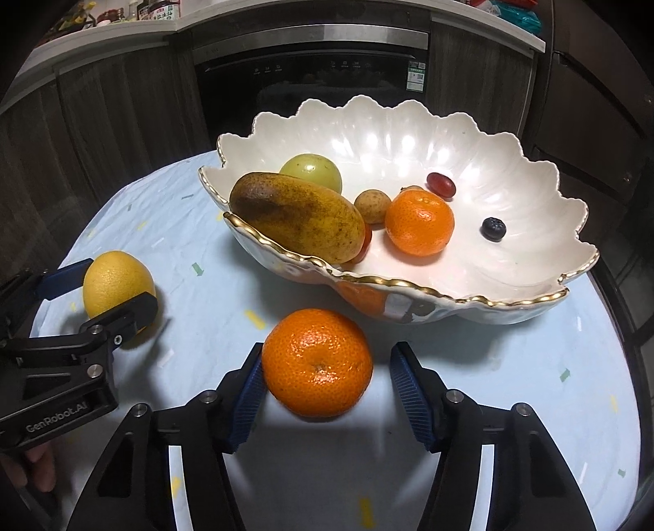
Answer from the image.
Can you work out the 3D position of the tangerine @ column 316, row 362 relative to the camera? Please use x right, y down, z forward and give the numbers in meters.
[-0.005, 0.030, 0.090]
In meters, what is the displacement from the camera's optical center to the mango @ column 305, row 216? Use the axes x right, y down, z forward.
[-0.010, -0.025, 0.096]
